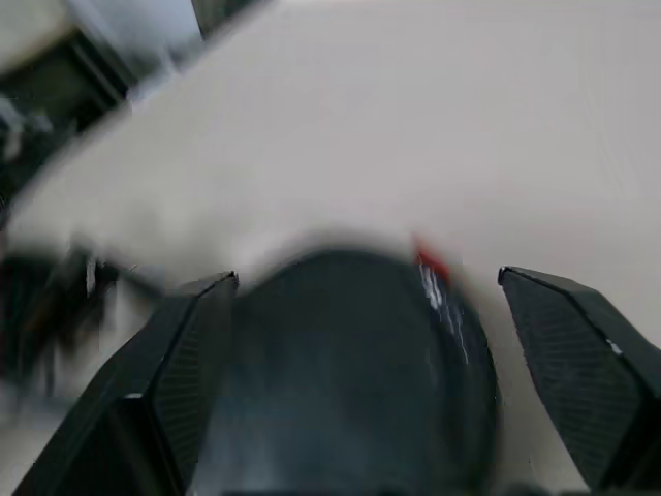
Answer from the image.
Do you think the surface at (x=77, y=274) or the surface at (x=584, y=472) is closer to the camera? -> the surface at (x=584, y=472)
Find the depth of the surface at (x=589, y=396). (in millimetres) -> 70 millimetres
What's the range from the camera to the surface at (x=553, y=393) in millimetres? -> 81 millimetres
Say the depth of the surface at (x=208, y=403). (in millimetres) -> 81 millimetres
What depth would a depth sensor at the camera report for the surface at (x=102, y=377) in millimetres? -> 64 millimetres
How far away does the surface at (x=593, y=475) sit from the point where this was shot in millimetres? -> 69 millimetres
